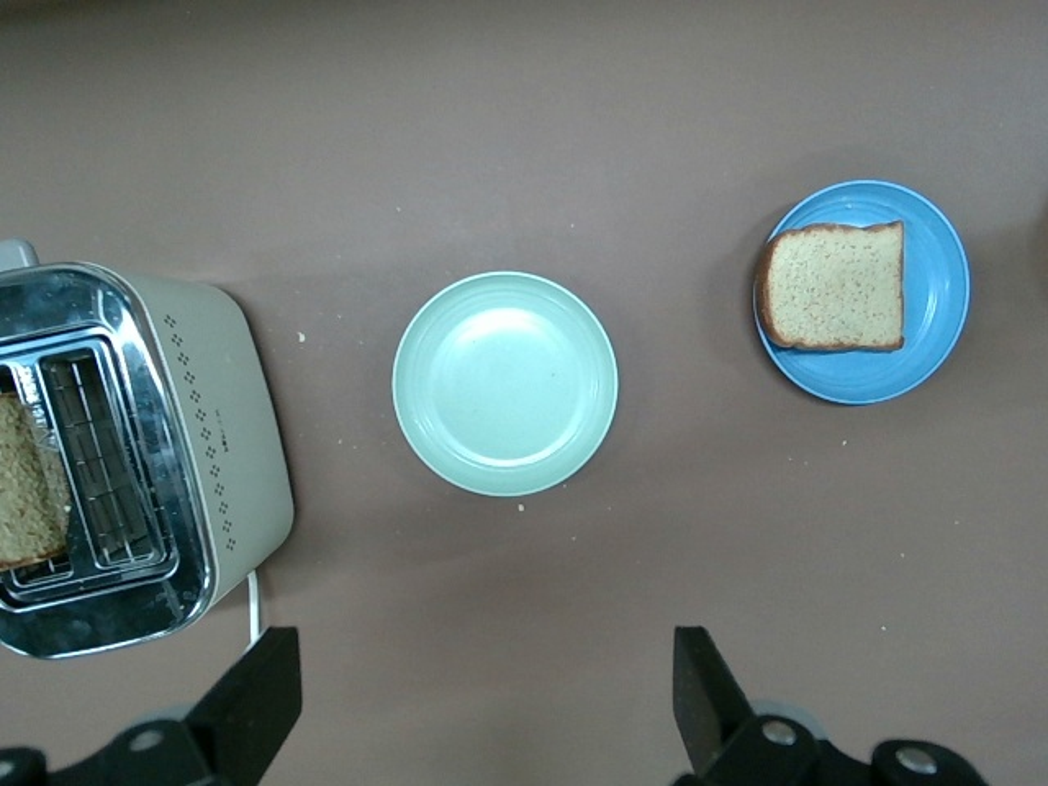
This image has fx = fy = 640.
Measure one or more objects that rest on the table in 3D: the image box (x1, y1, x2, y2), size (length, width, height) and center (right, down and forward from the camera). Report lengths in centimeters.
- blue plate: [757, 180, 969, 404], [19.7, 17.8, 2.3], [30.7, -8.9, 57.1] cm
- mint green plate: [393, 272, 617, 496], [19.5, 19.4, 1.8], [-1.6, -0.7, 57.3] cm

